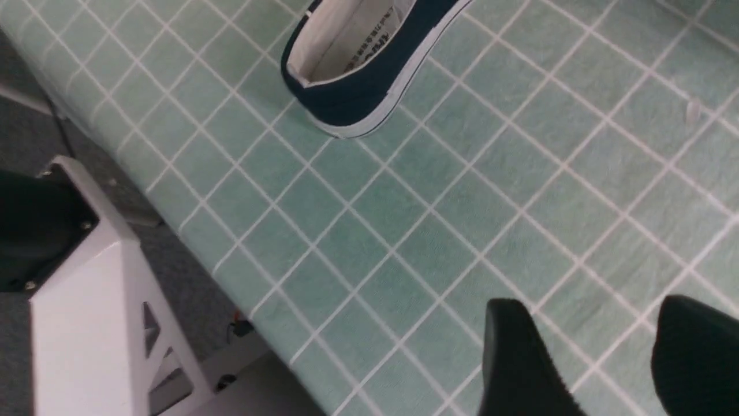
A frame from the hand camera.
[INFO] line length the surface at (514, 230) to the surface at (269, 398): 29.5 centimetres.
[INFO] estimated 3D distance, the surface at (581, 32) to the surface at (21, 184): 46.2 centimetres.
[INFO] the surface at (341, 66) observed depth: 36.9 centimetres.
